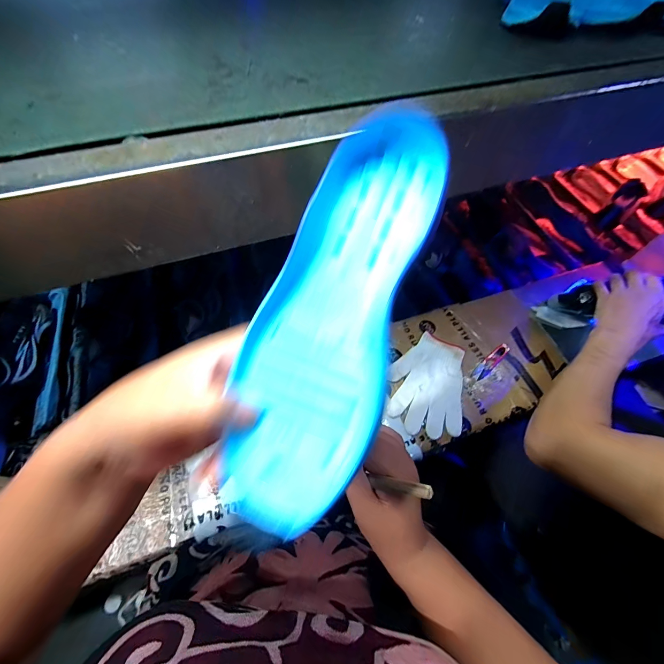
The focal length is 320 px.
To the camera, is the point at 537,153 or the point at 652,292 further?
the point at 652,292

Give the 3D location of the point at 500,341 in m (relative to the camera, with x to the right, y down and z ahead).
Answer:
(0.341, 0.019, 0.650)

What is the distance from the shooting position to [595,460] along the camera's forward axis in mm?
382

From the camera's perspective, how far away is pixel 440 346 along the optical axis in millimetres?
636

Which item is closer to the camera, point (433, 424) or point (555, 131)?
point (555, 131)

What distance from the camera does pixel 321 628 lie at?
23.7 centimetres

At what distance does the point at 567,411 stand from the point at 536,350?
0.243 meters

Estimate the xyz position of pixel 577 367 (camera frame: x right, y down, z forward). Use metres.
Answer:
(0.377, 0.055, 0.495)

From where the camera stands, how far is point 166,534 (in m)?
0.476

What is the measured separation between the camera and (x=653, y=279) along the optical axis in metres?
0.528

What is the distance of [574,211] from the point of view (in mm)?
1000

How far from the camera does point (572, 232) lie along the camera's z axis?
3.260 ft

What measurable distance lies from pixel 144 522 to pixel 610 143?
0.824 meters

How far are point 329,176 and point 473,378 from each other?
20.95 inches

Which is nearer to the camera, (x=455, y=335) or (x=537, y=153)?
(x=537, y=153)

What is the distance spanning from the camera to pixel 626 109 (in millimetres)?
358

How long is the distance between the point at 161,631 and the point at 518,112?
0.523 m

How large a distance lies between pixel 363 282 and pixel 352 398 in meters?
0.068

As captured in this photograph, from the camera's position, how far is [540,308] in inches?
27.71

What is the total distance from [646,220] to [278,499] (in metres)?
1.413

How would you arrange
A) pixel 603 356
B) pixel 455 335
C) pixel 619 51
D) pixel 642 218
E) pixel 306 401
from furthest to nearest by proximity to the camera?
1. pixel 642 218
2. pixel 455 335
3. pixel 603 356
4. pixel 619 51
5. pixel 306 401

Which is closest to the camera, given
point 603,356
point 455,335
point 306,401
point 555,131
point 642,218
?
point 306,401

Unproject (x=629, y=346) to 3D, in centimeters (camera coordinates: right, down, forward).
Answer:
(46.3, 2.2, 50.0)
